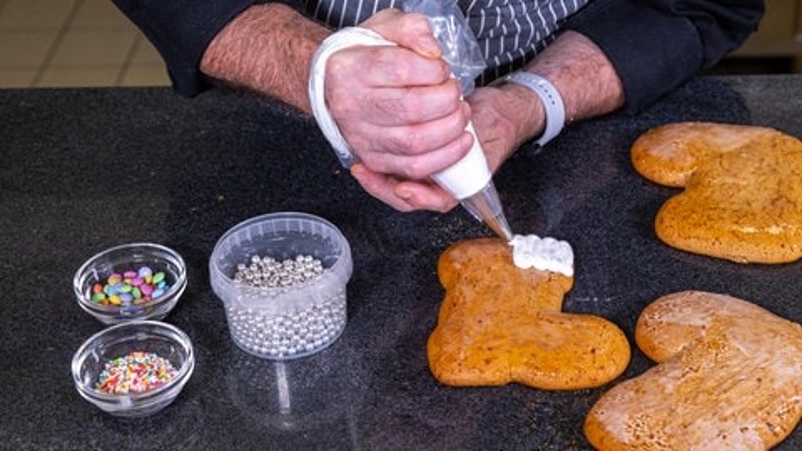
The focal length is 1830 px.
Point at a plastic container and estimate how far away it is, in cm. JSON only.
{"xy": [283, 304], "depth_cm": 120.3}
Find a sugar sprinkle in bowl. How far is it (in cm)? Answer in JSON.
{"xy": [134, 368], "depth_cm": 120.3}
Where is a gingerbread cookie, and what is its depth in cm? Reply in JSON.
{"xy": [517, 326], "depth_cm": 121.4}
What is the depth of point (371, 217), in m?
1.346
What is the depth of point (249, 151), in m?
1.422
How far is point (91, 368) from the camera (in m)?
1.210
